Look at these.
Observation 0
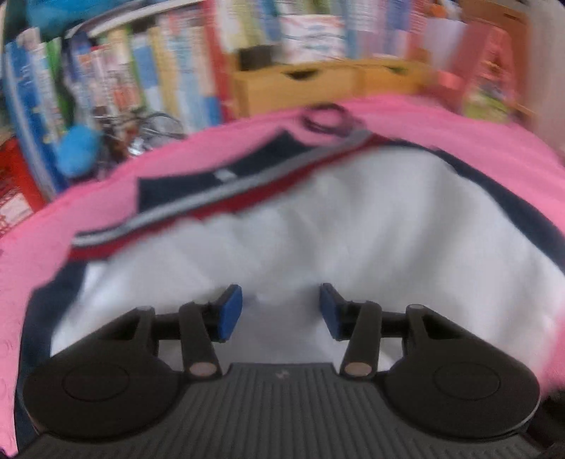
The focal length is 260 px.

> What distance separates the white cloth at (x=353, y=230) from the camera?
approx. 167 mm
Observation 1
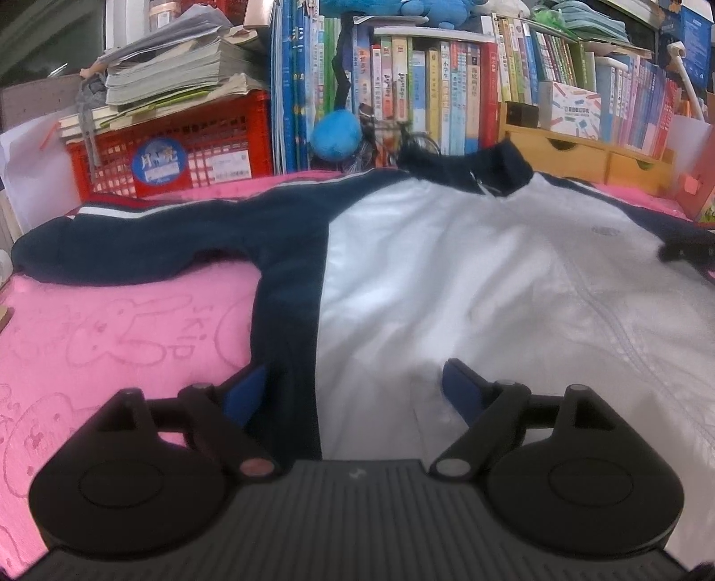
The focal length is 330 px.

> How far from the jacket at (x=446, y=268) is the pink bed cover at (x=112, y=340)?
approx. 237 mm
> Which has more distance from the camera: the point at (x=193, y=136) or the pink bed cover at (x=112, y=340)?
the point at (x=193, y=136)
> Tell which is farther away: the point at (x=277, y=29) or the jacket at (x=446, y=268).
the point at (x=277, y=29)
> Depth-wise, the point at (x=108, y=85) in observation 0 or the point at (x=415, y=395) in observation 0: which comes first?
the point at (x=415, y=395) in observation 0
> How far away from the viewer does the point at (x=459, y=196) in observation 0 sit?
approx. 178 mm
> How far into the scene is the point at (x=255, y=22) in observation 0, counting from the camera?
approx. 369 mm
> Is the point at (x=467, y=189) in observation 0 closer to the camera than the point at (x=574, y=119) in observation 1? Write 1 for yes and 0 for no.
1
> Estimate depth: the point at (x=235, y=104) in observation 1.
approx. 393 mm
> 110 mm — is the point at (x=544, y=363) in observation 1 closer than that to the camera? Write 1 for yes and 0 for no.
0
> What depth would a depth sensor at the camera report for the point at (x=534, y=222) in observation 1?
approx. 295 mm
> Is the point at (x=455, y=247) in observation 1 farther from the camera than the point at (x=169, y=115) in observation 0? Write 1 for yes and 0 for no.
0
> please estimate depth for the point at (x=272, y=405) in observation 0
approx. 47 mm
